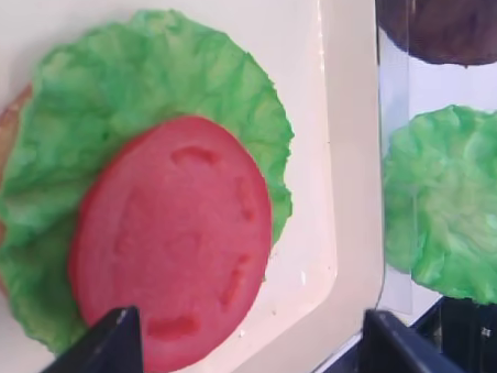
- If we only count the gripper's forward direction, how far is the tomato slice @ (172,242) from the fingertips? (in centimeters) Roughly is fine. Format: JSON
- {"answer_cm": 5}
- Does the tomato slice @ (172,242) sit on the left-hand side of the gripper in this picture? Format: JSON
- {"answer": true}
